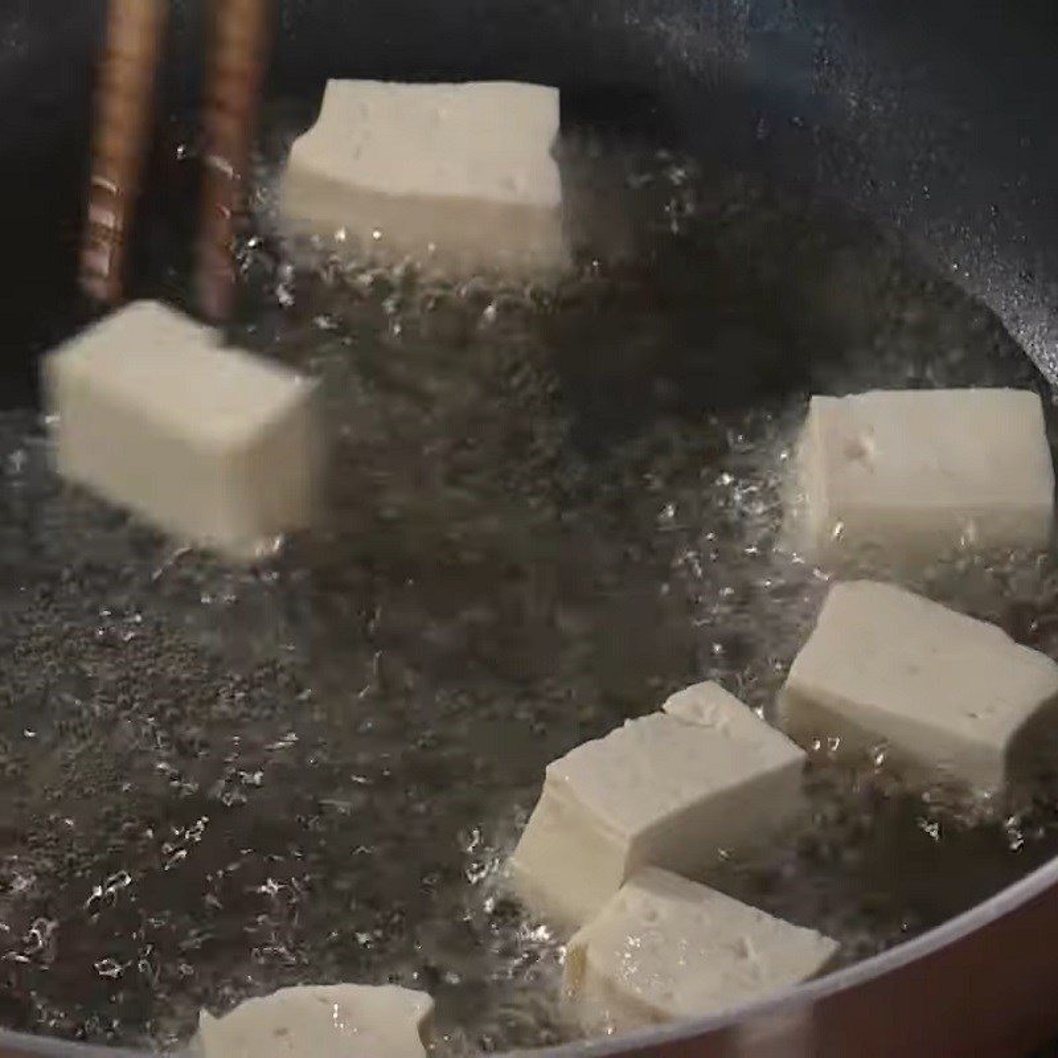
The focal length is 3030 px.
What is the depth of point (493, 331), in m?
0.462
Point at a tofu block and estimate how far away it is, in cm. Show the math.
Location: (653, 804)
Edge pixels: (513, 876), (786, 738)
Size in pixels = sqrt((786 - 513)^2 + (876 - 738)^2) = 306 px
Real size ≈ 3.9 cm
Depth = focal length * real size / size in pixels = 3030 * 3.9 / 306 = 38.6 cm
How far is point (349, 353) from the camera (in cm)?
45.9
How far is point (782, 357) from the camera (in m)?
0.462
